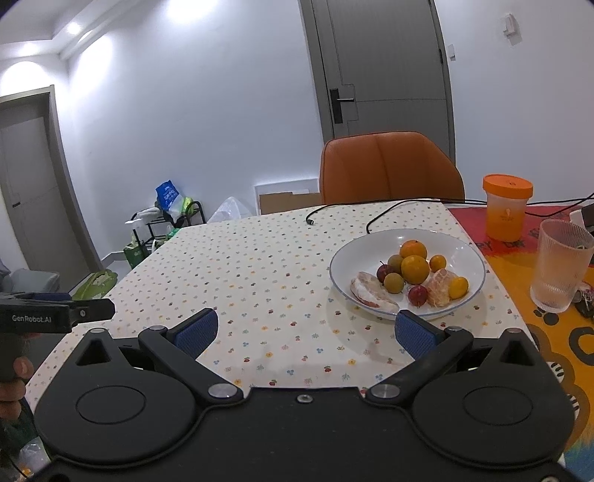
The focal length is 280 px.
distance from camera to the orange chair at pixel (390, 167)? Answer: It's about 81 centimeters away.
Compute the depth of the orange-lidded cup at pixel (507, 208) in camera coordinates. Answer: Somewhere near 39 centimeters.
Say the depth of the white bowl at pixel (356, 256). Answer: Roughly 41 centimeters from the viewpoint.
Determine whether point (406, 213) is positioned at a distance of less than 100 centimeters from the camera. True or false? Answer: true
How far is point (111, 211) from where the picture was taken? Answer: About 223 centimeters from the camera.
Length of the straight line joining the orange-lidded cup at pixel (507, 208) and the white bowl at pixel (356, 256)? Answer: Straight line: 29 centimeters.
